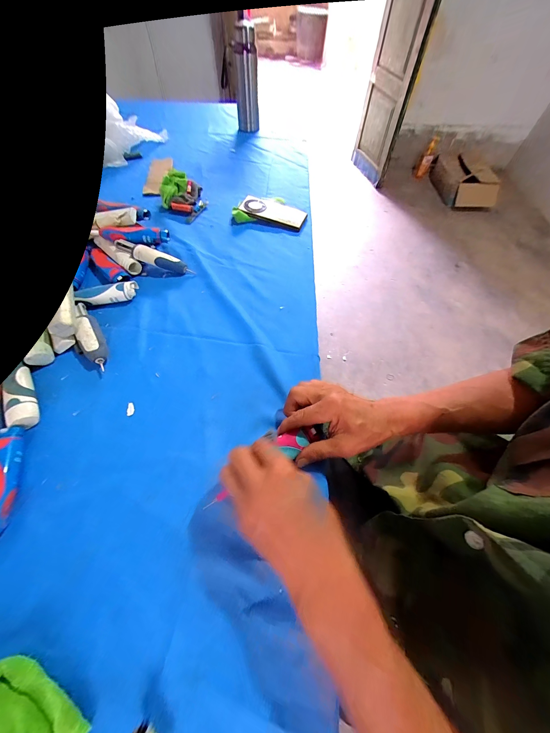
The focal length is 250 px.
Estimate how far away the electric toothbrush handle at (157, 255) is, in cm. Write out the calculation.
Edge pixels: (115, 245), (191, 270)
True size ≈ 15.7 cm
Size in the image = √((191 - 115)² + (270 - 245)²) = 80 px
Depth = focal length · true size / size in the image = 250 · 15.7 / 80 = 49.1 cm
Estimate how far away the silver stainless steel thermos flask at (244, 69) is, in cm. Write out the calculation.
Edge pixels: (241, 19), (251, 133)
True size ≈ 39.6 cm
Size in the image = √((251 - 241)² + (133 - 19)²) = 114 px
Depth = focal length · true size / size in the image = 250 · 39.6 / 114 = 86.8 cm
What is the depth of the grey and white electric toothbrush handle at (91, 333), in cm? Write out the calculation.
Edge pixels: (76, 307), (104, 370)
True size ≈ 11.4 cm
Size in the image = √((104 - 76)² + (370 - 307)²) = 69 px
Depth = focal length · true size / size in the image = 250 · 11.4 / 69 = 41.3 cm
